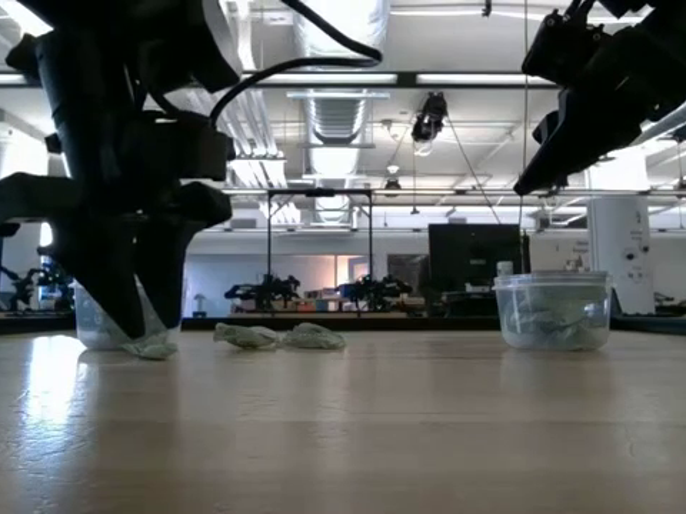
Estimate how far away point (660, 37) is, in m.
0.351
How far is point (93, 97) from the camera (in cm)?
30.1
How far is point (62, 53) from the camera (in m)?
0.302
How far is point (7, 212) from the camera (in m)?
0.230
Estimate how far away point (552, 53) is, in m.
0.373
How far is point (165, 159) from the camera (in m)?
0.280
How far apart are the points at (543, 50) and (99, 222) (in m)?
0.351
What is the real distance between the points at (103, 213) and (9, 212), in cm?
5.3
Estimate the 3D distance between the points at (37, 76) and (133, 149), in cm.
12.8
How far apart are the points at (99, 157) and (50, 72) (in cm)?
6.8
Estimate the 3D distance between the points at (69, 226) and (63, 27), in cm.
13.9
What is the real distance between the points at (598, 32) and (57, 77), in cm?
38.7
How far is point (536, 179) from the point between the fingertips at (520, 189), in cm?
1.9
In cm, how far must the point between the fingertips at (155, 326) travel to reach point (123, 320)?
2.3
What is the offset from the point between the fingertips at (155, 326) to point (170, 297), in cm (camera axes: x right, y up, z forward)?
0.6, 1.8, 1.3
